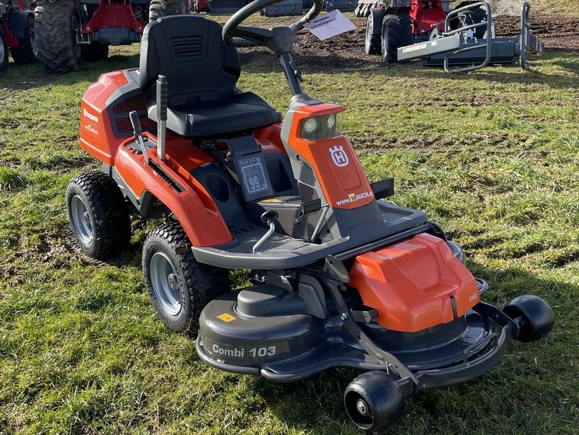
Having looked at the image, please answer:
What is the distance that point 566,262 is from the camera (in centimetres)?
401

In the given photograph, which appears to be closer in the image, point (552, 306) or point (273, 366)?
point (273, 366)

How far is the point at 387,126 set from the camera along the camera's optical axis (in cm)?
723

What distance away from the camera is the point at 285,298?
2.72m

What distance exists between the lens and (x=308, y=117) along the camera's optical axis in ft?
9.37

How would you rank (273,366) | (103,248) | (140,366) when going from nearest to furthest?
1. (273,366)
2. (140,366)
3. (103,248)

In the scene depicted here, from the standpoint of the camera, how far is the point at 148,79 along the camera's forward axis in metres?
3.61

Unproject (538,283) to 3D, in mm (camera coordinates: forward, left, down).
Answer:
(3726, -1510, 405)

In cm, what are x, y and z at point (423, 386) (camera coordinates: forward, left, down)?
(235, -52, 66)

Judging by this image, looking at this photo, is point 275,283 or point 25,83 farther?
point 25,83

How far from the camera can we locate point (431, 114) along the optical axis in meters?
7.78

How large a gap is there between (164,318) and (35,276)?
1.16 metres

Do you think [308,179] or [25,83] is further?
[25,83]

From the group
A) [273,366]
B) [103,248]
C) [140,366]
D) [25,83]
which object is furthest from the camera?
[25,83]

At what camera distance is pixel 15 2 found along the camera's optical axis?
12346 millimetres

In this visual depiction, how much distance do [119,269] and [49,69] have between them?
26.2ft

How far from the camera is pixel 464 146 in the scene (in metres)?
6.37

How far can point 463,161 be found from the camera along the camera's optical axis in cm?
590

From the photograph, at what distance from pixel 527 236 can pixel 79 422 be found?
322cm

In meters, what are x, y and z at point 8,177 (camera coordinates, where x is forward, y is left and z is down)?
(5.33, 2.58, -0.37)

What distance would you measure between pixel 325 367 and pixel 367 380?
10.7 inches

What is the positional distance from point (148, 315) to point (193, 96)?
54.2 inches

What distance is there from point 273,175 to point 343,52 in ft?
35.1
